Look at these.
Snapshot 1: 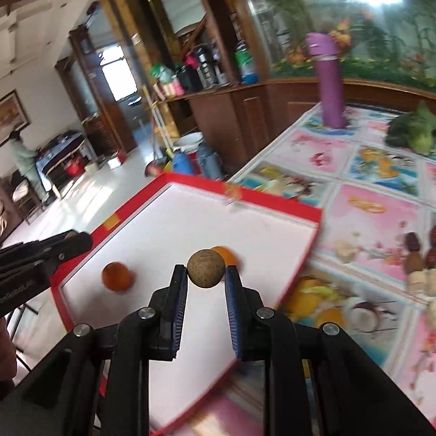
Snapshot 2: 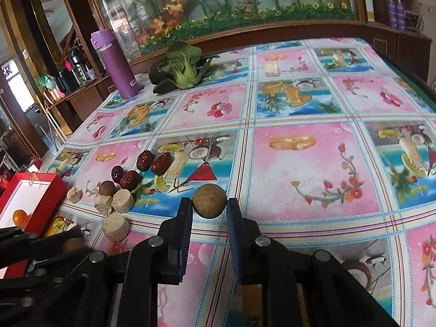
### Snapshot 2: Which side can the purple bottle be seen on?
left

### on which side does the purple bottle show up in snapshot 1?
right

